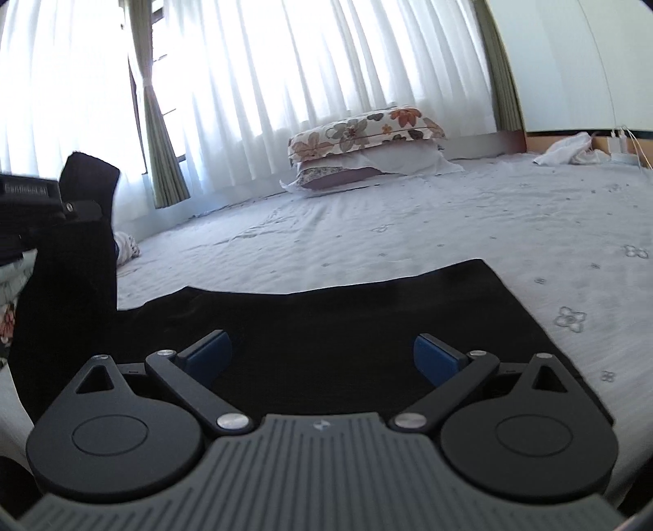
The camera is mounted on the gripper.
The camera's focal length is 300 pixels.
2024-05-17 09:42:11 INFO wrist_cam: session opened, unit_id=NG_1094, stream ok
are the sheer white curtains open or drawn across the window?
The sheer white curtains are mostly drawn across the window.
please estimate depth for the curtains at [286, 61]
5.1 feet.
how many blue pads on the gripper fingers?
two
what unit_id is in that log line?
NG_1094
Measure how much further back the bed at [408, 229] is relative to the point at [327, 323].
0.8 feet.
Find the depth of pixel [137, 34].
4.5 feet.
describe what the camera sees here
A gripper faces a bed with a pale patterned sheet, a black cloth laid near the edge, stacked pillows further back, and bright curtained windows behind.
